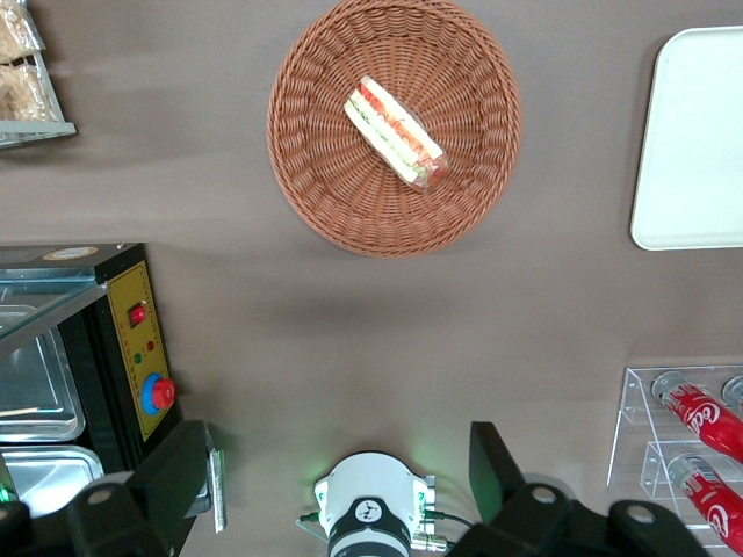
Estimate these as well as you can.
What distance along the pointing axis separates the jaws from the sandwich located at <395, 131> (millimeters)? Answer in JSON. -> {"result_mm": 345}
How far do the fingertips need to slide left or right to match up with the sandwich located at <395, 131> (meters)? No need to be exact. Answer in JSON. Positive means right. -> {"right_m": 0.04}
